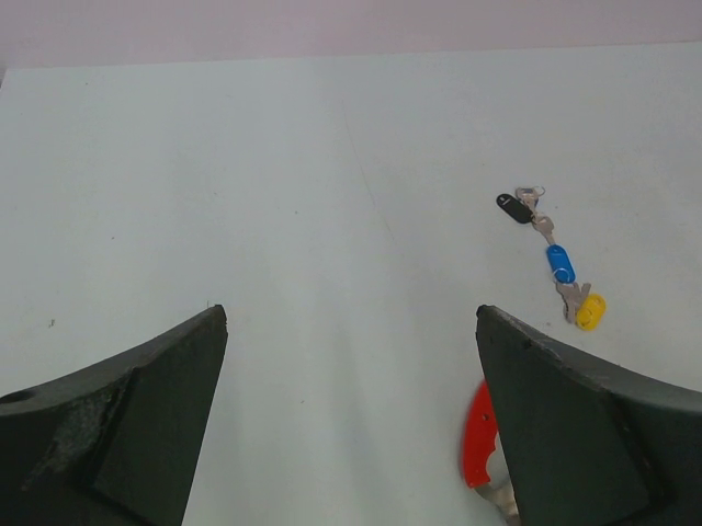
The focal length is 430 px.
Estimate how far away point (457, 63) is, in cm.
63.9
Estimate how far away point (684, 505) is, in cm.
6.1
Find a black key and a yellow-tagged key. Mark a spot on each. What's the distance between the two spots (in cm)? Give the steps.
Black key: pixel (518, 210), depth ~ 50.0 cm
Yellow-tagged key: pixel (590, 312), depth ~ 43.3 cm
Gap in the image plane ~ 12.2 cm
Depth gap = 50.0 - 43.3 = 6.7 cm
Total distance = sqrt(gap in the image plane**2 + depth gap**2) = sqrt(12.2**2 + 6.7**2) = 13.9 cm
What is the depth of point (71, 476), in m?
0.07
